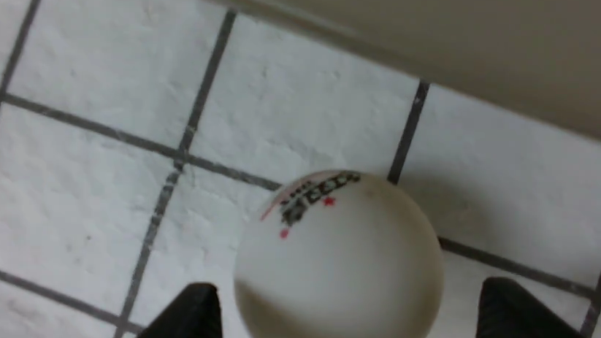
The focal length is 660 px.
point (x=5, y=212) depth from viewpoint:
15.9 cm
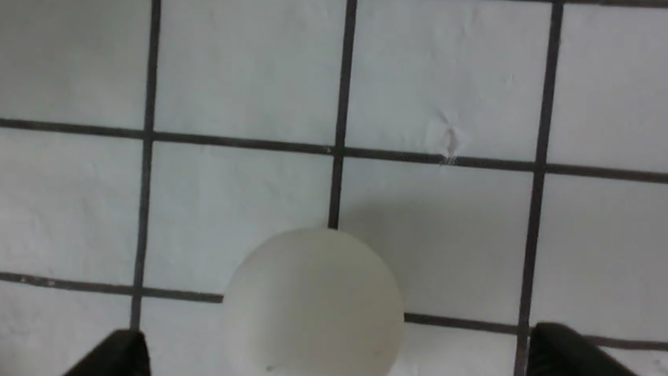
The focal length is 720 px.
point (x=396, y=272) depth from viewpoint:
17.0 cm
